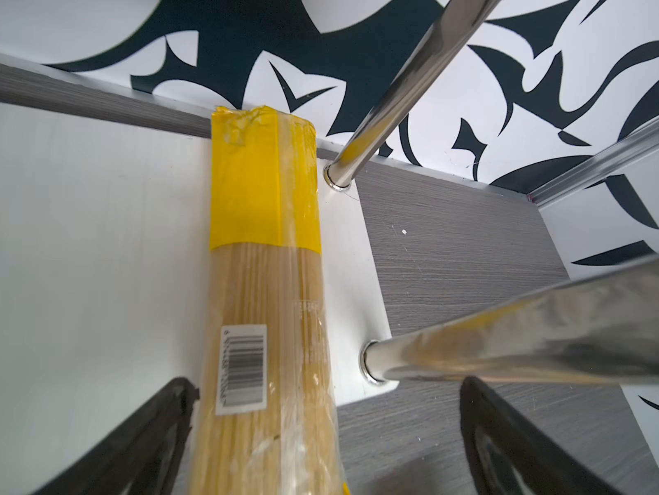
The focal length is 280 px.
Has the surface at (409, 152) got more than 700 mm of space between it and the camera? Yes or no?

No

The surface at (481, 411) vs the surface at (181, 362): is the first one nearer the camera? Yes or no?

Yes

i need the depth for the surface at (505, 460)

Approximately 87 mm

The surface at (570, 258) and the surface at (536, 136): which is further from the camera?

The surface at (570, 258)

